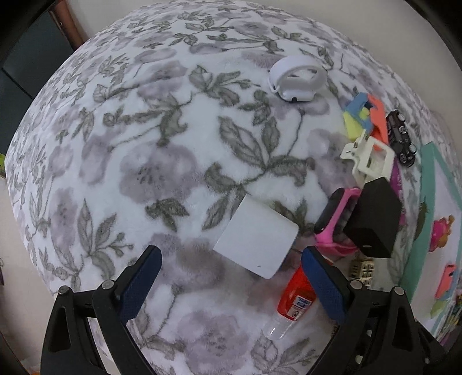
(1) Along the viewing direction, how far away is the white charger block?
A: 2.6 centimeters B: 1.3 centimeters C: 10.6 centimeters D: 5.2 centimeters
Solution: C
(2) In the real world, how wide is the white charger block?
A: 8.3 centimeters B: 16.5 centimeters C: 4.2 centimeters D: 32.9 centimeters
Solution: C
